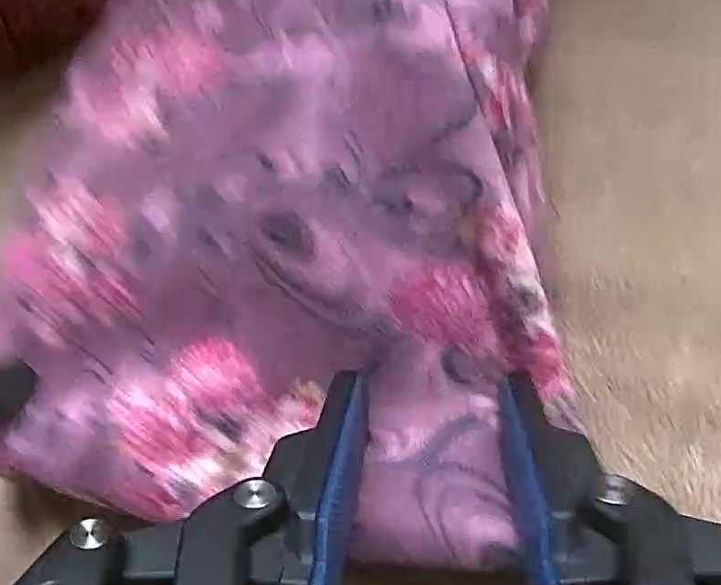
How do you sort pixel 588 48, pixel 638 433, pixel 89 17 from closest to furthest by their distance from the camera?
pixel 638 433, pixel 588 48, pixel 89 17

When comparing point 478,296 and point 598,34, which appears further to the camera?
point 598,34

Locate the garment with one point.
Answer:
[281,203]

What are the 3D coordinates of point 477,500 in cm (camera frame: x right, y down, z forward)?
(2.2, 4.2, 10.5)

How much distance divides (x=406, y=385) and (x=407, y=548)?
0.122 ft

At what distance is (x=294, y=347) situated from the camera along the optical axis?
138mm

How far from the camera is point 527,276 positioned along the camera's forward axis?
4.62 inches

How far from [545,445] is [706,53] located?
5.37 inches

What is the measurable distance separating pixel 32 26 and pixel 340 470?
0.592 m

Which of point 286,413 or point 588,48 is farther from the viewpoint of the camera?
point 588,48

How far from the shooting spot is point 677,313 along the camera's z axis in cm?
11.6

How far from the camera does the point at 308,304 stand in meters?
0.136

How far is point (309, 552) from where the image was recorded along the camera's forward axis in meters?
0.074

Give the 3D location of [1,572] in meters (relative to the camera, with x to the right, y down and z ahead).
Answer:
(-0.154, 0.120, 0.178)

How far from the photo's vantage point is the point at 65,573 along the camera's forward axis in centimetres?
6.4

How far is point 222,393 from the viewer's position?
0.140 meters

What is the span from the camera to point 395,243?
132mm

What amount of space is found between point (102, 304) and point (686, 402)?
16.0 cm
